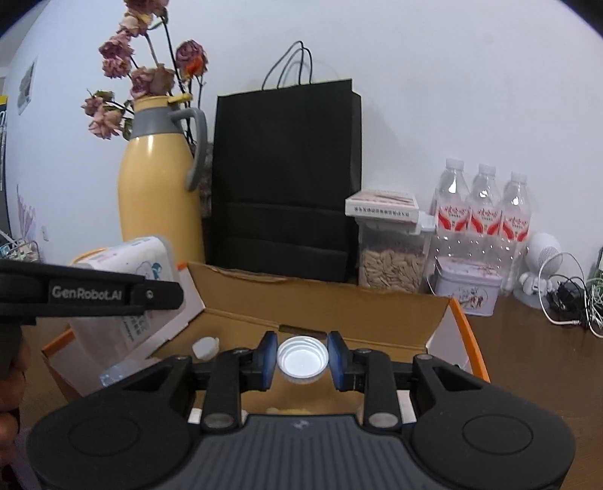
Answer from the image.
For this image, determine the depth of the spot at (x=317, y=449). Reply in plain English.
Roughly 4.7cm.

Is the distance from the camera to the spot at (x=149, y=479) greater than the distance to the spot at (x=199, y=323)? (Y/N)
N

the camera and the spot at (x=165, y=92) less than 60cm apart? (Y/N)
Y

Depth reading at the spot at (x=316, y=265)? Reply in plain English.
Close to 44.2cm.

